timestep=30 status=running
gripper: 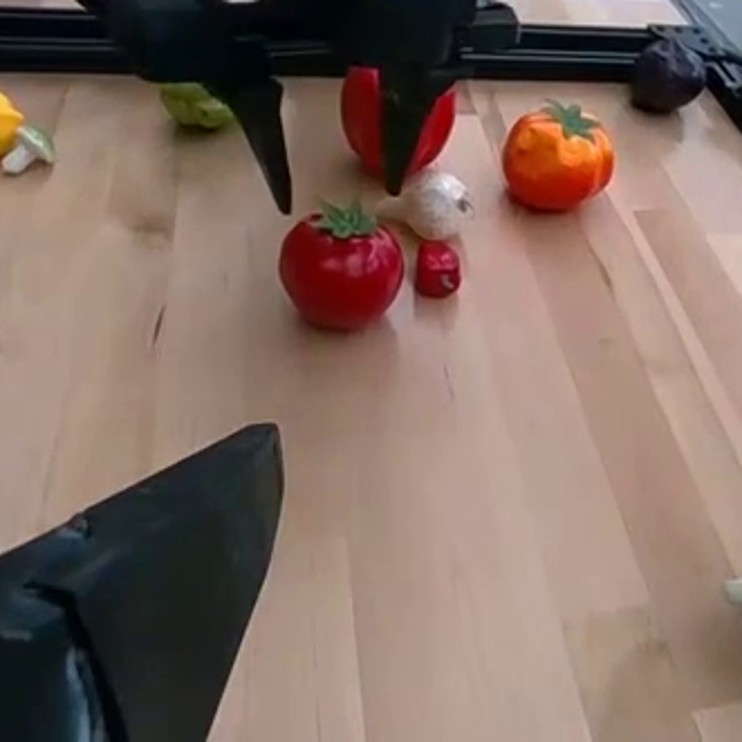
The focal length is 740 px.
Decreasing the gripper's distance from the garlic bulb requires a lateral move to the left.
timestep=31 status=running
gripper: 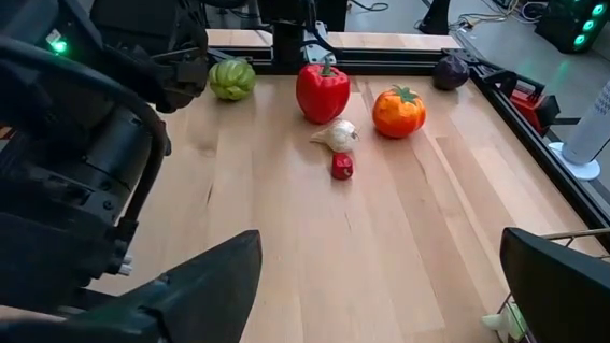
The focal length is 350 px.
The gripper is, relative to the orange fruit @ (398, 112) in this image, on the left.
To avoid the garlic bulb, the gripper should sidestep right.
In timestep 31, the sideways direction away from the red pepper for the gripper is right.
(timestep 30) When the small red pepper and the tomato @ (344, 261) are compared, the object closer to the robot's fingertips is the tomato.
